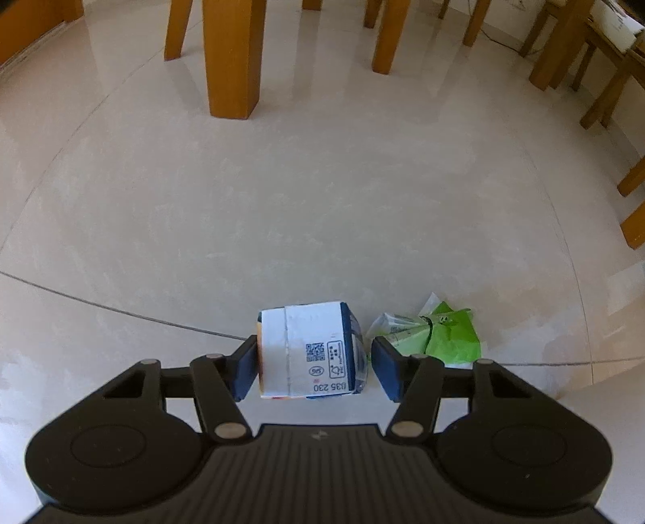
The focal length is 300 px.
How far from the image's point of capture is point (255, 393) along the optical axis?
0.20 metres

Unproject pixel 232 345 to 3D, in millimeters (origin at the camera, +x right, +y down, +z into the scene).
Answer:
(-66, 59, 217)

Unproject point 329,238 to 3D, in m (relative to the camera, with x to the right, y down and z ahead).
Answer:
(0.010, -0.027, 0.269)

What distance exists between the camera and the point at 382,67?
1.417 feet

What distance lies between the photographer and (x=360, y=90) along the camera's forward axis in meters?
0.40

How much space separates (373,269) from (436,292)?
0.210ft

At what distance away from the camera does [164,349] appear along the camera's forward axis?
0.675 ft

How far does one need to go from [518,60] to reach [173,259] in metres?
1.46

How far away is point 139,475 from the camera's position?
0.04 metres

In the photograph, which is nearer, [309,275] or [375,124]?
[309,275]

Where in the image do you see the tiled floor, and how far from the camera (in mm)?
(282,202), 282 mm

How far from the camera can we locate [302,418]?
19.9 cm

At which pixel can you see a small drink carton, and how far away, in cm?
[308,351], 11.8 cm

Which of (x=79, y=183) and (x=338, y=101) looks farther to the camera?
(x=338, y=101)

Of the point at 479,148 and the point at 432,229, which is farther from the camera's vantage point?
the point at 479,148

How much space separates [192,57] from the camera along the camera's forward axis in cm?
42.6

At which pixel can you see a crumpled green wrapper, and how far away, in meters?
(444, 335), 0.201 meters

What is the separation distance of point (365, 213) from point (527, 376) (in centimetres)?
23.6

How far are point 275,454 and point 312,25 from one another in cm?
81.1

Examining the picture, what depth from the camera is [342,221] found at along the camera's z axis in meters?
0.28
